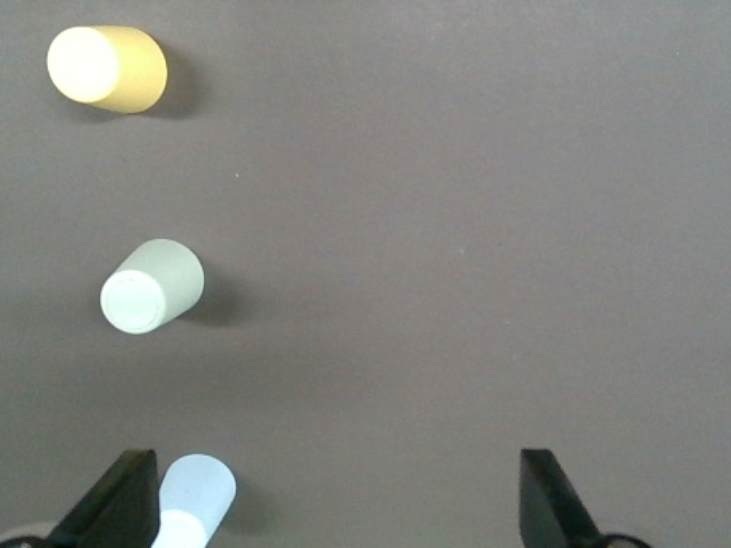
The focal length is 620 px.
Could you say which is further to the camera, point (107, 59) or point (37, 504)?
point (37, 504)

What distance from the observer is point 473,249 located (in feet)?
1.93

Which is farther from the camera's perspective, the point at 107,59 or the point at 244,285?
the point at 244,285

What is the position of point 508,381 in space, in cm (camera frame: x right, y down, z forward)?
(14.5, 10.8, 62.6)

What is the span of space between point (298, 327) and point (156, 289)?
0.15m

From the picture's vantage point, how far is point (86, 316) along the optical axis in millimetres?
612

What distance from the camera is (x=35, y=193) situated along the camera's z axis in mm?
580

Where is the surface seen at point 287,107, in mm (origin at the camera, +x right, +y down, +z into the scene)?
(-71, -151, 555)

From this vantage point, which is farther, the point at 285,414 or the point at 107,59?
the point at 285,414

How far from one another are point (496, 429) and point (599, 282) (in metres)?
0.18

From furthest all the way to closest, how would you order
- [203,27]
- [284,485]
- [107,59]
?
1. [284,485]
2. [203,27]
3. [107,59]

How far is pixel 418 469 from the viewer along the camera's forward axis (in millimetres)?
654

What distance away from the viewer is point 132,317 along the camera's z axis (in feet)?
1.68

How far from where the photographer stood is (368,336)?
2.016 ft

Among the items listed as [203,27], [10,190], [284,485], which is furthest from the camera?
[284,485]

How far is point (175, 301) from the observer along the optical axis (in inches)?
21.32

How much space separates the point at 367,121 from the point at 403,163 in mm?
51

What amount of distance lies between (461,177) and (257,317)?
0.786 ft

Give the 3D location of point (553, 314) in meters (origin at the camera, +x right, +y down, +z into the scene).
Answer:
(0.185, 0.040, 0.606)

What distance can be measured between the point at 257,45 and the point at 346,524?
498 mm

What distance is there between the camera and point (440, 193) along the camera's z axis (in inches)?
22.63

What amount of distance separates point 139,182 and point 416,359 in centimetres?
31.7

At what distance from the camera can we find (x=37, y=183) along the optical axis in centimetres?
57.7
